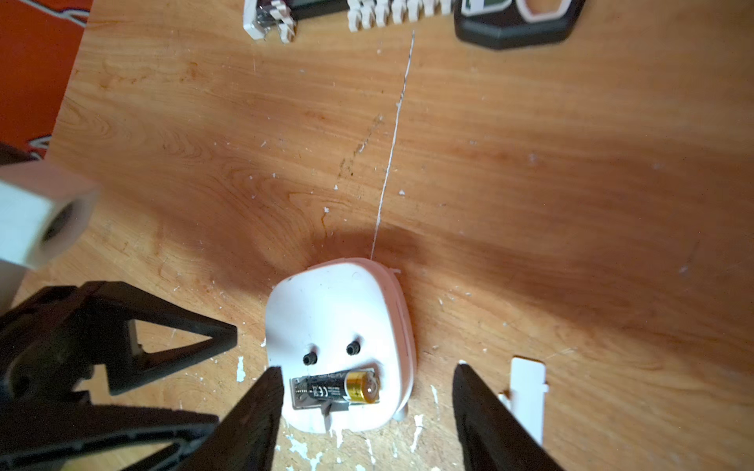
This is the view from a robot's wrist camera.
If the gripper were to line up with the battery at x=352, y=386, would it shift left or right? Left.
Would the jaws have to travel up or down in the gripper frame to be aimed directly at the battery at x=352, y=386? Down.
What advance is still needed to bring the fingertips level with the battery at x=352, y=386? Roughly 2.9 centimetres.
